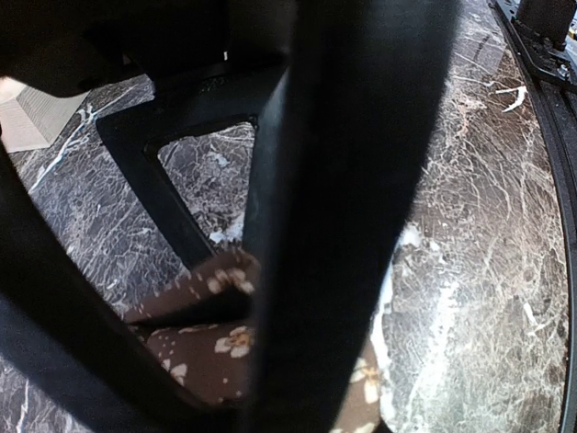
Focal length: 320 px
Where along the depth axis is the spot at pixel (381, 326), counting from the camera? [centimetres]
11.5 cm
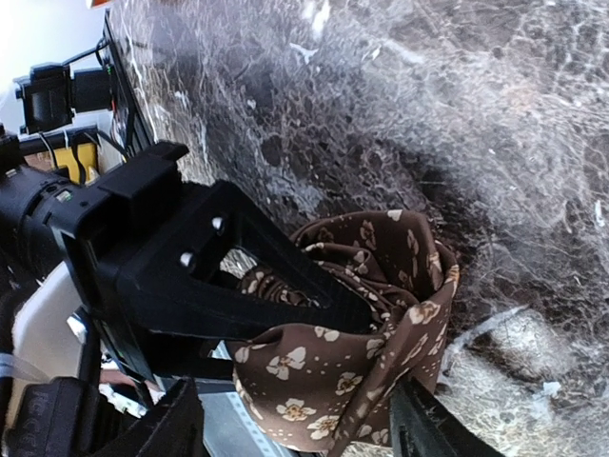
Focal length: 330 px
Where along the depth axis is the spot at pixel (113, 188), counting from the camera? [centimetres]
9.4 cm
